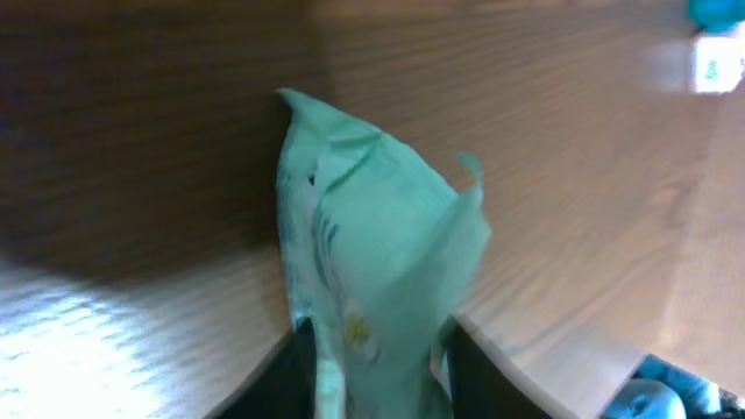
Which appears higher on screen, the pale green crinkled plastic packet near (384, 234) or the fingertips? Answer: The pale green crinkled plastic packet near (384, 234).
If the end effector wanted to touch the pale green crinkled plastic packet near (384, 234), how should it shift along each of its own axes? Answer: Right 0.004 m; up 0.024 m; forward 0.014 m.
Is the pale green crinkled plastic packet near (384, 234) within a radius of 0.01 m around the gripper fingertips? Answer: No.
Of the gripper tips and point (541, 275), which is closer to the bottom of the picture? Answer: The gripper tips.
